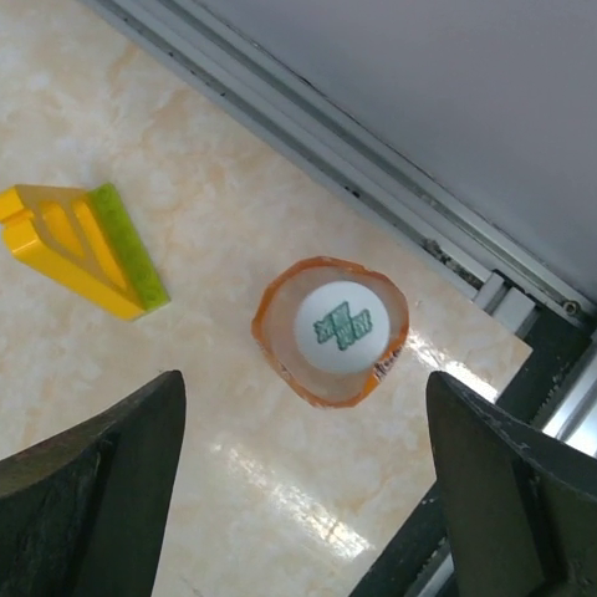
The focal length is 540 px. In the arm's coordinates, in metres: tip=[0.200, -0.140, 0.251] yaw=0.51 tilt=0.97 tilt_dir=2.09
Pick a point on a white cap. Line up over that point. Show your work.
White cap: pixel (343, 317)
Spot straight below the gripper: (308, 372)
Offset right in the image: about 0.012 m
Offset up in the image: about 0.016 m
Image right, in the arm's axes = (cos(yaw), sin(yaw)) = (cos(0.51), sin(0.51)) = (0.873, 0.488)
Image up, in the arm's axes = (-sin(yaw), cos(yaw)) = (-0.488, 0.873)
Move = offset right * image right + offset up * image up = 0.012 * (0.873, 0.488) + 0.016 * (-0.488, 0.873) = (0.003, 0.020) m
Goal = tip + move = (0.200, -0.140) + (0.003, 0.020) = (0.203, -0.120) m
Distance to move = sqrt(0.003^2 + 0.020^2) = 0.02022 m
Lined up before the move (within 0.02 m)? 0.02022 >= 0.02, so no
